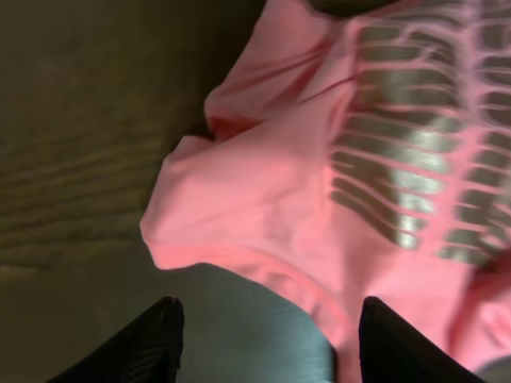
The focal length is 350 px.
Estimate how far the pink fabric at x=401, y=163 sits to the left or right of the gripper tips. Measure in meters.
Around 0.075 meters to the right.
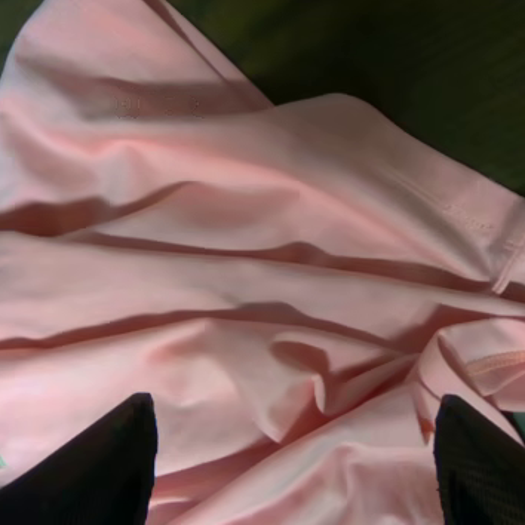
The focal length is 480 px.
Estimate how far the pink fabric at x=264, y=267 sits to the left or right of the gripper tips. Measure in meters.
Around 0.012 meters to the left.
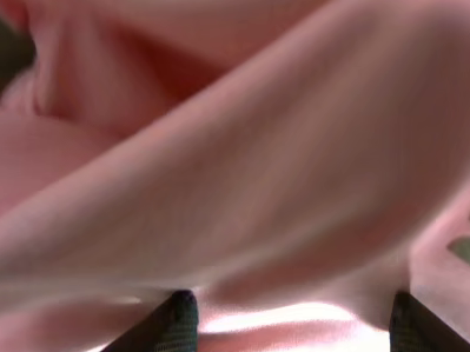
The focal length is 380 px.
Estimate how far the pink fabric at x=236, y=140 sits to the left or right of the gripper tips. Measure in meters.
Around 0.010 meters to the left.
